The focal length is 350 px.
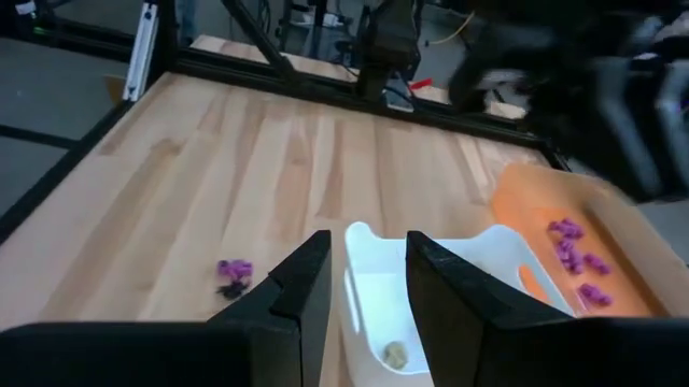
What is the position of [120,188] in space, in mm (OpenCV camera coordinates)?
(-251, -4, 394)

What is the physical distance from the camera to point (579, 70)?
188mm

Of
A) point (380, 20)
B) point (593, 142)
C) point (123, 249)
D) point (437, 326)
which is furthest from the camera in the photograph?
point (380, 20)

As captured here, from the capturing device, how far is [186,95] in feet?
1.849

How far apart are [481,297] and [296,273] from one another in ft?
0.123

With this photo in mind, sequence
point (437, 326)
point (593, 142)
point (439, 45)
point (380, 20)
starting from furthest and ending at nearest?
point (439, 45), point (380, 20), point (593, 142), point (437, 326)

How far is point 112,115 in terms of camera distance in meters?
0.483

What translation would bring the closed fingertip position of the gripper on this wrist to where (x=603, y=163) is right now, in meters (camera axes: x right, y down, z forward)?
(0.134, -0.034, 0.084)

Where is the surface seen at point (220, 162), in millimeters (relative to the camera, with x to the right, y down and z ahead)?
(-162, -39, 464)

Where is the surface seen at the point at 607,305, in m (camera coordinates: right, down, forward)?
(0.324, 0.139, 0.426)

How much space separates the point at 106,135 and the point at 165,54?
20.6cm

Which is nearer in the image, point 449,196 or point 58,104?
point 449,196

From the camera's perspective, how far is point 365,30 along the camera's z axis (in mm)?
566

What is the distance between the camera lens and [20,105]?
1656mm

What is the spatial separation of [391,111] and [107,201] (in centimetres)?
46.7

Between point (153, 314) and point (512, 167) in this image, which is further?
point (512, 167)

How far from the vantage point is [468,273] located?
0.252 feet

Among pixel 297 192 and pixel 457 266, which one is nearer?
pixel 457 266

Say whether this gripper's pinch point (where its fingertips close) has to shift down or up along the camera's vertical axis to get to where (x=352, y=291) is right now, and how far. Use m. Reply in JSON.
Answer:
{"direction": "down", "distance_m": 0.065}

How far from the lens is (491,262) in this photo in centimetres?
38.7

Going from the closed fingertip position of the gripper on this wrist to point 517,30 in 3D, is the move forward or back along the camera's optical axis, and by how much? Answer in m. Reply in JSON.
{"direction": "forward", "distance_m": 0.070}

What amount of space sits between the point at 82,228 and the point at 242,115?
281 millimetres

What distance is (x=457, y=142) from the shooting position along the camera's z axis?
645 millimetres

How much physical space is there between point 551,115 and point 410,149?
38.2 cm

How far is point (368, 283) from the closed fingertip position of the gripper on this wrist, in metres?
0.275

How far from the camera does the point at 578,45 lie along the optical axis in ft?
0.642
